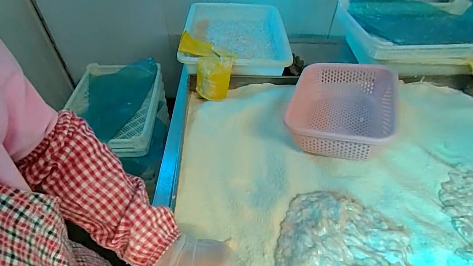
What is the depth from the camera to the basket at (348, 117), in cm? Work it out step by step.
Edge pixels: (285, 111), (396, 111)
Actual size across the line of sight ≈ 27.3 cm
Apparent size = 396 − 285 = 111 px
Focal length ≈ 270 px
Depth = focal length × actual size / apparent size = 270 × 27.3 / 111 = 66.4 cm
